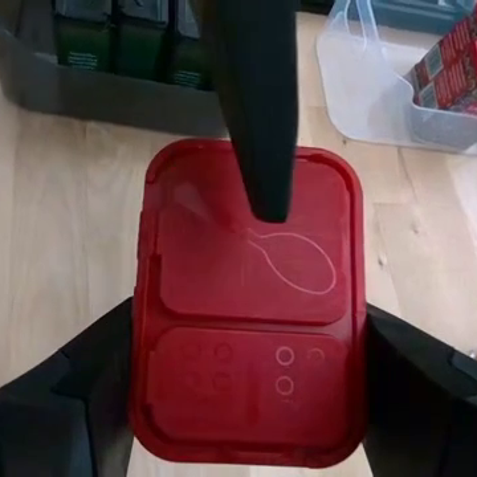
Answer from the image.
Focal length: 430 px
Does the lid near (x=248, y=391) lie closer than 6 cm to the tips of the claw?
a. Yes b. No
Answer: a
